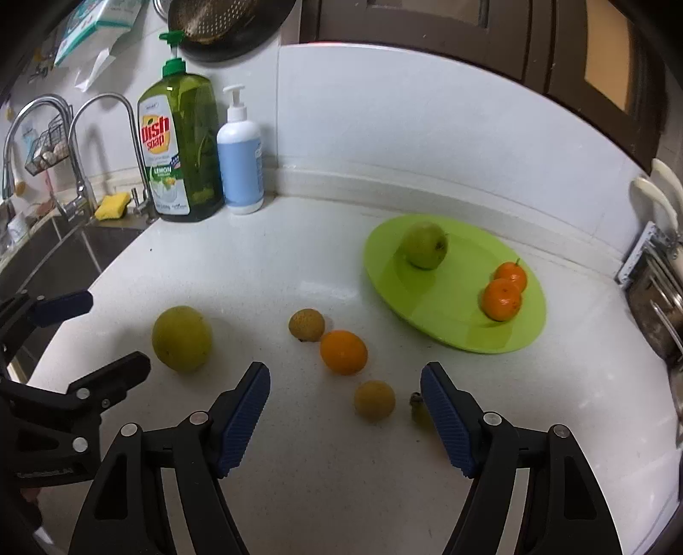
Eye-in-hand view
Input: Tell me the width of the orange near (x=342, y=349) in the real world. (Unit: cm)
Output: 3.3
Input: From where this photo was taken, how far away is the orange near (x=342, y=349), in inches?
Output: 7.1
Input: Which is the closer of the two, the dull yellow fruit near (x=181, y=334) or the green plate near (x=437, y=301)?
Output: dull yellow fruit
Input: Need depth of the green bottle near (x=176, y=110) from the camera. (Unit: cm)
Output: 21.4
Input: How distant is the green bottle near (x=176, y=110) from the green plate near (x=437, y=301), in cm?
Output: 38.2
